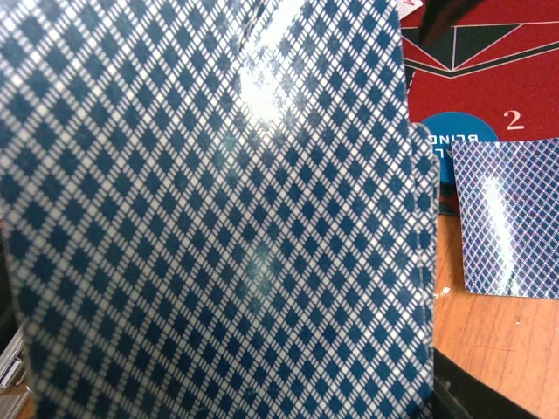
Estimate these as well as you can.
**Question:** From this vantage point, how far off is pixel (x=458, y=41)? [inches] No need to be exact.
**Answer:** Around 9 in.

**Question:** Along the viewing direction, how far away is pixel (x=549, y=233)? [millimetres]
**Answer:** Around 167 mm.

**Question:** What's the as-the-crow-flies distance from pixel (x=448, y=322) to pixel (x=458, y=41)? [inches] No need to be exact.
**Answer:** Around 7 in.

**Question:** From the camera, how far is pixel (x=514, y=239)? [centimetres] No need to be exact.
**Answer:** Around 17 cm.

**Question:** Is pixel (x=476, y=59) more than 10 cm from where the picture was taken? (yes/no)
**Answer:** Yes.

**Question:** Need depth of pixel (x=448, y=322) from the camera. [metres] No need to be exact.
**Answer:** Around 0.17 m.

